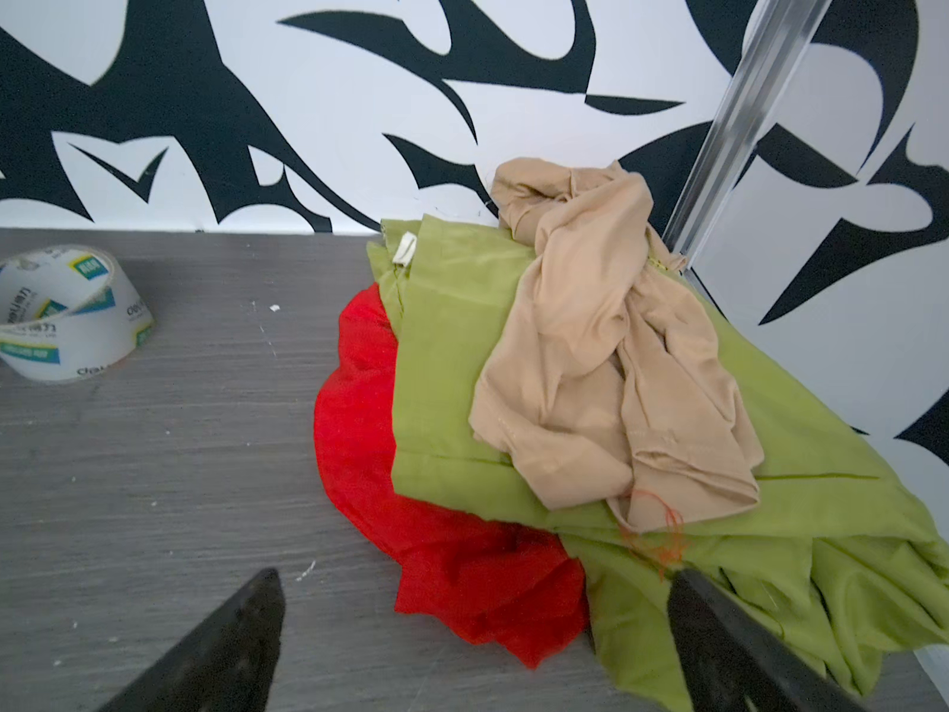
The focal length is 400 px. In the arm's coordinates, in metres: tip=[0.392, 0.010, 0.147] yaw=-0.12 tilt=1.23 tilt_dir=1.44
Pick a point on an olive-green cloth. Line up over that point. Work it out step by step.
Olive-green cloth: pixel (459, 369)
Where the gripper would land: (466, 678)
Error right in the image ~ -0.008 m
Error up in the image ~ 0.114 m
Image right, in the arm's axes = (cos(yaw), sin(yaw)) = (cos(-0.12), sin(-0.12)) = (0.993, -0.120)
Image up, in the arm's axes = (-sin(yaw), cos(yaw)) = (0.120, 0.993)
Move = error right * image right + error up * image up = -0.008 * (0.993, -0.120) + 0.114 * (0.120, 0.993) = (0.006, 0.114) m
New position = tip + move = (0.392, 0.010) + (0.006, 0.114) = (0.398, 0.124) m
Distance to move = sqrt(0.006**2 + 0.114**2) = 0.114 m
Lined up to begin with (within 0.02 m)? 0.114 >= 0.02, so no
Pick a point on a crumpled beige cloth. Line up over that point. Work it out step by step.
Crumpled beige cloth: pixel (602, 369)
Where the gripper would land: (466, 678)
Error right in the image ~ 0.075 m
Error up in the image ~ 0.128 m
Image right, in the arm's axes = (cos(yaw), sin(yaw)) = (cos(-0.12), sin(-0.12)) = (0.993, -0.120)
Image up, in the arm's axes = (-sin(yaw), cos(yaw)) = (0.120, 0.993)
Move = error right * image right + error up * image up = 0.075 * (0.993, -0.120) + 0.128 * (0.120, 0.993) = (0.090, 0.118) m
New position = tip + move = (0.392, 0.010) + (0.090, 0.118) = (0.482, 0.128) m
Distance to move = sqrt(0.090**2 + 0.118**2) = 0.148 m
Lined up to begin with (within 0.02 m)? 0.148 >= 0.02, so no
